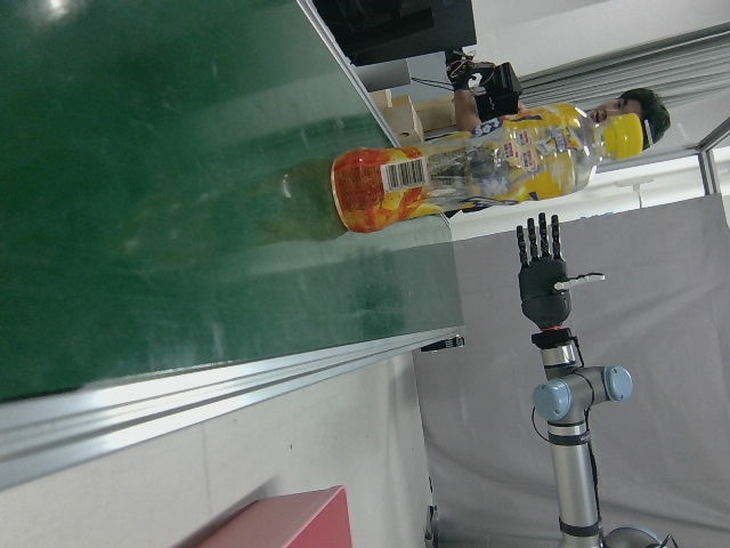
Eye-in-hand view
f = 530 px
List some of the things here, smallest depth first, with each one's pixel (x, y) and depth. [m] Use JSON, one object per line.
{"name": "yellow plastic bottle", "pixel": [549, 152], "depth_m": 0.380}
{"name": "red box", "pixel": [317, 518], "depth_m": 0.611}
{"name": "black monitor", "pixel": [367, 32], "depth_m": 1.093}
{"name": "gray curtain", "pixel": [660, 312], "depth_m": 1.465}

